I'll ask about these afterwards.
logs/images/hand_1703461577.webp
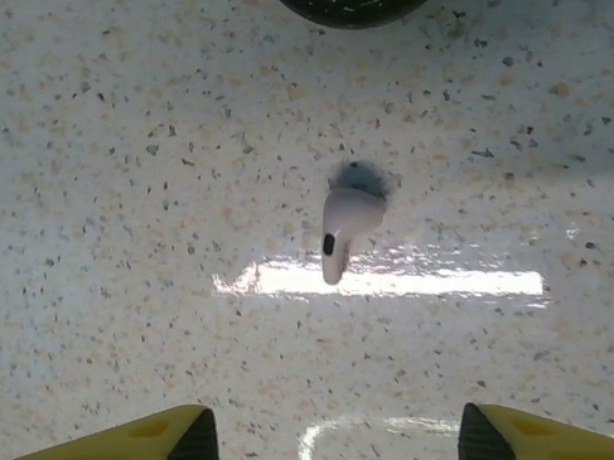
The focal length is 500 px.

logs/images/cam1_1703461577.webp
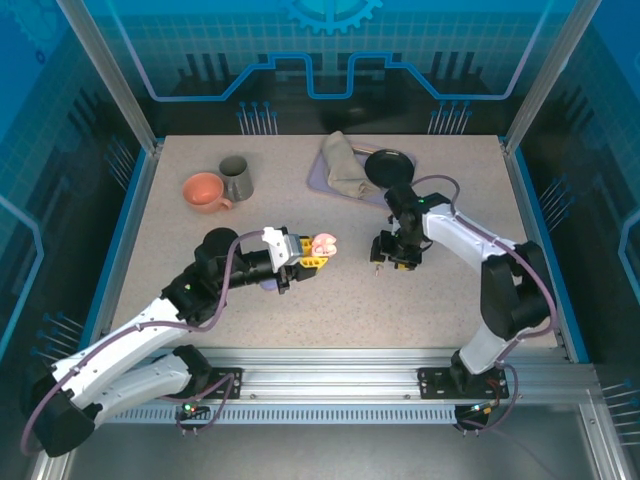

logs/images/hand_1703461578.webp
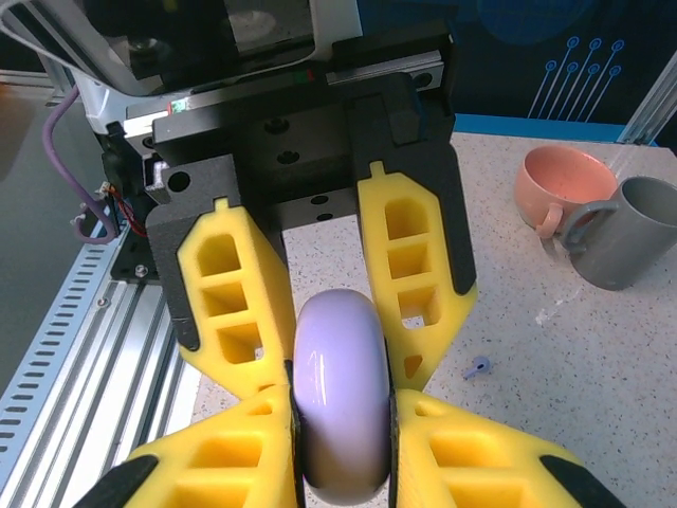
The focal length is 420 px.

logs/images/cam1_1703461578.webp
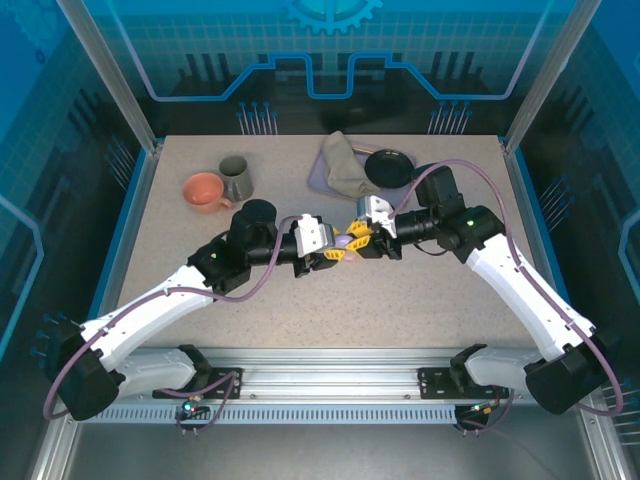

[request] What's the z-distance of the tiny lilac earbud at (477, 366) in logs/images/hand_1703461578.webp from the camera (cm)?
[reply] 41.5 cm, roughly.
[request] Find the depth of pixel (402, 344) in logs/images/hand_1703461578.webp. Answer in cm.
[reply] The depth is 10.4 cm.
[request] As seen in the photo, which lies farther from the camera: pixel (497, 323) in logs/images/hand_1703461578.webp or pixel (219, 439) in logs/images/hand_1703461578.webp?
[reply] Pixel (497, 323) in logs/images/hand_1703461578.webp sits farther back.
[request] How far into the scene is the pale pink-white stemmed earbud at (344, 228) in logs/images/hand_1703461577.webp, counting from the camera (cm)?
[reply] Estimated at 13.1 cm.
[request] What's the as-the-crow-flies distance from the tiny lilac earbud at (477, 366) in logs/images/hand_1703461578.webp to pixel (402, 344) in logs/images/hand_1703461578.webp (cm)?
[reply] Best guess: 34.5 cm.
